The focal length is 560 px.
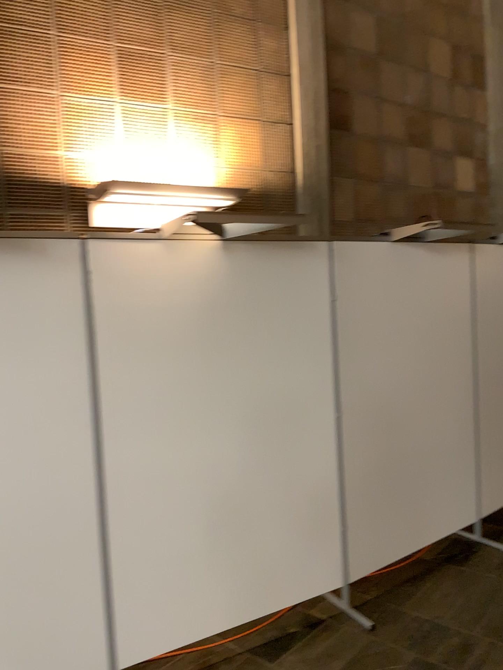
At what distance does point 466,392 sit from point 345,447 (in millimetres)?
1145

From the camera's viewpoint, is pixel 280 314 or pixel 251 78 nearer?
pixel 280 314

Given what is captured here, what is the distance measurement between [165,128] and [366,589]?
8.67ft

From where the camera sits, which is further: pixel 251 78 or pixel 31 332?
pixel 251 78

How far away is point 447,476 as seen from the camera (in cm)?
351

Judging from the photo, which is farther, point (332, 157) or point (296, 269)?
point (332, 157)

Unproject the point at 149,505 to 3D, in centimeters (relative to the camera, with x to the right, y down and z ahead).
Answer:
(-43, 76, 239)

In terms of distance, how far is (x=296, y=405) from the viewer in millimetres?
2766

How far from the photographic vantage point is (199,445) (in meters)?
2.51

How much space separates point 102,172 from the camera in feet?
8.19

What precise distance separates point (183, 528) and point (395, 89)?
2.91 metres

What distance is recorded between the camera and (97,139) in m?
2.49

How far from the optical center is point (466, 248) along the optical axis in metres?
3.60

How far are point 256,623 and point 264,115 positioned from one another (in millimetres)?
2616

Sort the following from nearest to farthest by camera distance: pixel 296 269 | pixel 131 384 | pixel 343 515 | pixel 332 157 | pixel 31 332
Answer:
pixel 31 332
pixel 131 384
pixel 296 269
pixel 343 515
pixel 332 157

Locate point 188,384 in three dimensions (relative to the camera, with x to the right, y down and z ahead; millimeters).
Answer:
(-275, 254, 2477)

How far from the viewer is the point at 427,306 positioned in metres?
3.34

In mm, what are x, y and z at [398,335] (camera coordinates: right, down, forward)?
(846, 42, 3186)

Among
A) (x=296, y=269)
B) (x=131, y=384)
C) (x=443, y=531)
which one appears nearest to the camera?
(x=131, y=384)

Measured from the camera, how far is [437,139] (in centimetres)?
383

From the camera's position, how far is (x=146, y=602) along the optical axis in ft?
7.86

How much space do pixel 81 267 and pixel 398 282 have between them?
1797 millimetres

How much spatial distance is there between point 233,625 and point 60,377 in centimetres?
147
